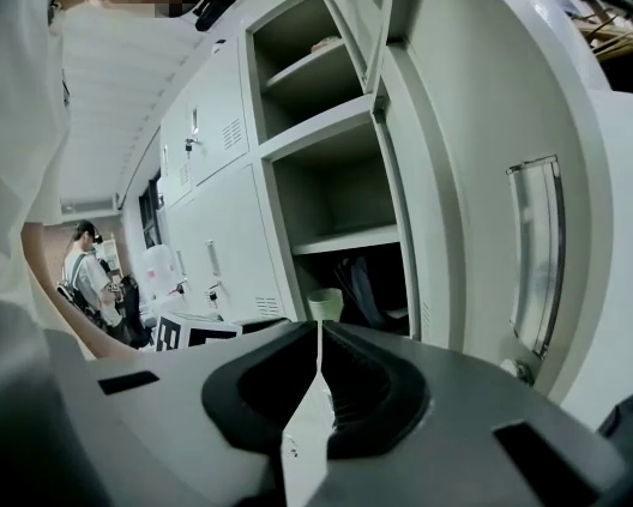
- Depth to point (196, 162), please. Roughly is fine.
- Along the camera's viewing axis, point (196, 162) is 46 centimeters out.
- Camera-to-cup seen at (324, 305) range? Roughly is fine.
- From the viewpoint of this photo, the cup seen at (324, 305) is 38 centimeters away.
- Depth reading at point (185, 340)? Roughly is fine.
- In this image, the depth of point (185, 340) is roughly 14 centimeters.
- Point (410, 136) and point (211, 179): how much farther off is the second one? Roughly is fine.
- Seen from the camera, point (211, 179) lies further off than point (410, 136) by about 30 centimeters.
